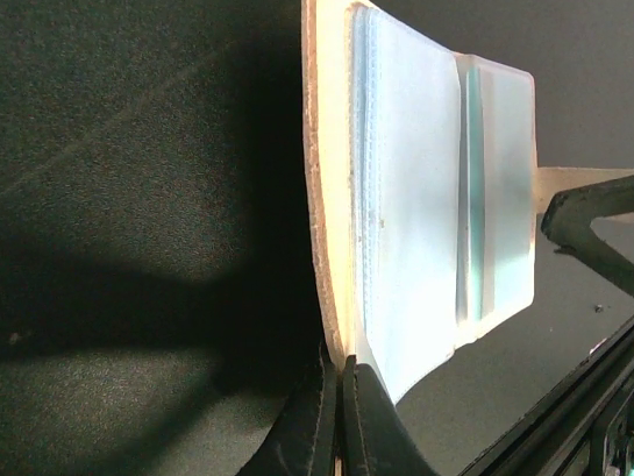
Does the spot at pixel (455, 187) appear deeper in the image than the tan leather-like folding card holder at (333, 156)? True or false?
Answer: true
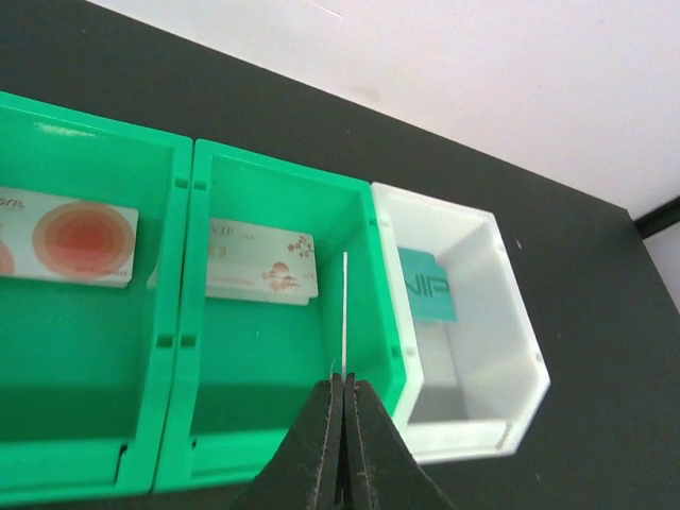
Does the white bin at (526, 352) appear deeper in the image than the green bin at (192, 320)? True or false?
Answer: true
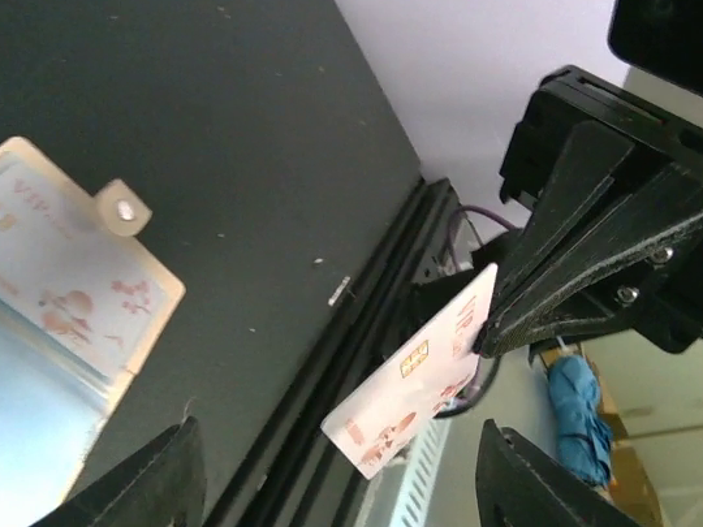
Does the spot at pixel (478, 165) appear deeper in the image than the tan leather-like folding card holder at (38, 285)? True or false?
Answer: true
